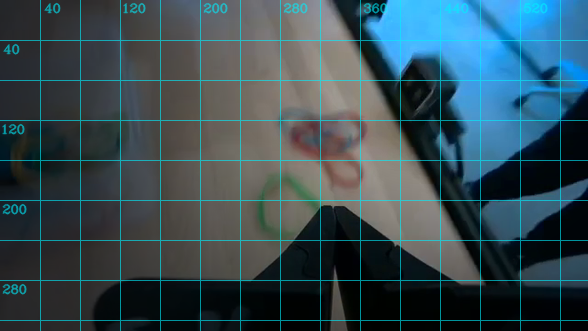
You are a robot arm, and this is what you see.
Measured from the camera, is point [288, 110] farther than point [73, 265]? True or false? true
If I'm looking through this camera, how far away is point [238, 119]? approximately 11.1 inches
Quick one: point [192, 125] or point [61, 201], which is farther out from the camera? point [192, 125]
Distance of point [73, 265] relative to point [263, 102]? approximately 8.0 inches
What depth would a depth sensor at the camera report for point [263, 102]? approximately 11.7 inches
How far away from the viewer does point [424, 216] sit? approximately 9.9 inches
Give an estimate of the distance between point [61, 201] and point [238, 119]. approximately 6.0 inches
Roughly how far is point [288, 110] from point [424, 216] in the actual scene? approximately 6.2 inches
